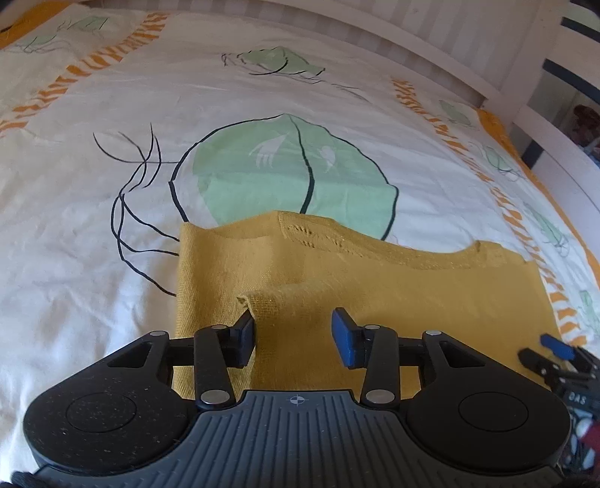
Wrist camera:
**Question:** Figure out whether the point near (x=270, y=300) or point (x=454, y=67) is nearer the camera.
**Answer:** the point near (x=270, y=300)

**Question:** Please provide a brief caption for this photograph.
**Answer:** Gripper facing mustard fabric on a bed

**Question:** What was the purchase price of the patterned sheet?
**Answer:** The photograph cannot show its price.

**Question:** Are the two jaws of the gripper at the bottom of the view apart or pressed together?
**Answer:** They are apart.

**Question:** how far between point (x=454, y=67) and the point near (x=270, y=300)
Report lengths in metres.
**Answer:** 1.178 m

**Question:** Give me the range from the camera to point (x=233, y=84). Report lengths in metres.
**Answer:** 0.412 m

